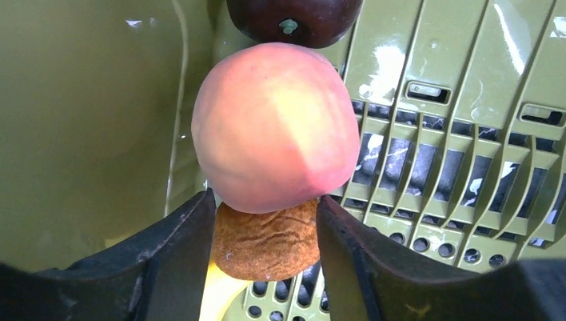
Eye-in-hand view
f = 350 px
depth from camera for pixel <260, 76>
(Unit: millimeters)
approximately 125 mm

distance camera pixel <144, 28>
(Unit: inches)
approximately 5.1 in

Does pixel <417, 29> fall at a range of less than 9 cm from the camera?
no

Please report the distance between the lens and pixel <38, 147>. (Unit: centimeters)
approximately 9.2 cm

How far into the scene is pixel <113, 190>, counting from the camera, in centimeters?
approximately 13.5 cm

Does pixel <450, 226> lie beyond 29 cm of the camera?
no

